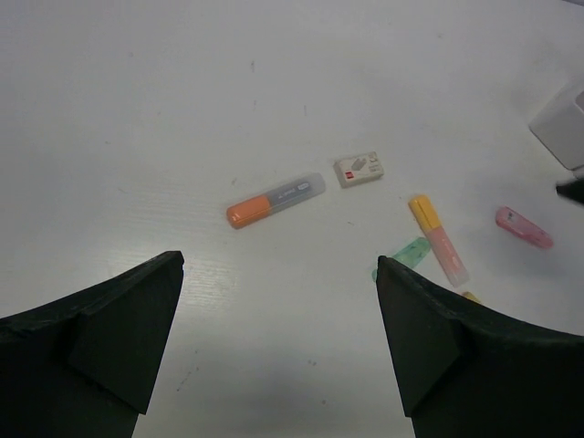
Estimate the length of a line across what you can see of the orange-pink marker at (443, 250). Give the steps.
Real size ≈ 12.0 cm
Edges: (415, 195), (461, 284)
Size in the image = √((461 - 415)² + (284 - 195)²) = 100 px
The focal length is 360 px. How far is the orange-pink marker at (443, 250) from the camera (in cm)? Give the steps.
Distance = focal length × real size / size in the image = 360 × 12.0 / 100 = 43.2 cm
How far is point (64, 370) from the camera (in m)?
0.07
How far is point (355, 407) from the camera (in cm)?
36.9
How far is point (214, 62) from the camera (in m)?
0.44
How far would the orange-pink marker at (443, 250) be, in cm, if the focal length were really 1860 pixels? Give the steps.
Distance = focal length × real size / size in the image = 1860 × 12.0 / 100 = 223.2 cm
